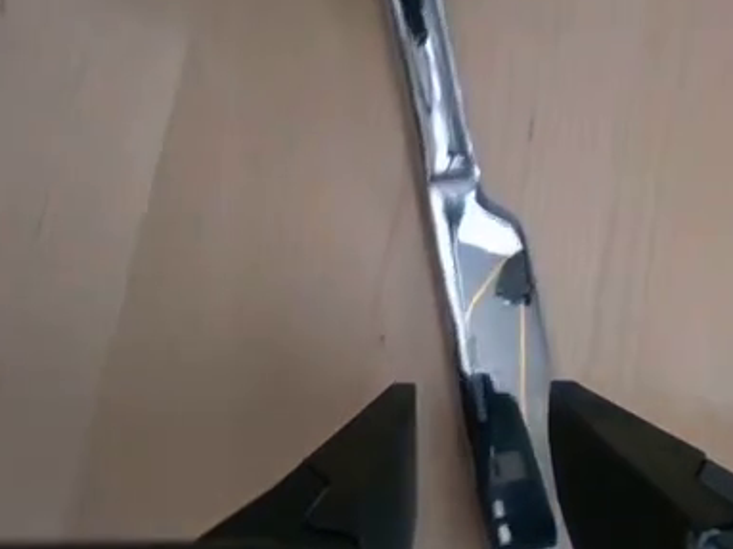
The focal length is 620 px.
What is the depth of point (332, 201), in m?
0.124
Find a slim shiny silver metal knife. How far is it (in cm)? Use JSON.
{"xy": [475, 228], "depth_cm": 12.7}
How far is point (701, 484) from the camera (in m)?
0.067
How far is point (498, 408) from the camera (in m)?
0.125
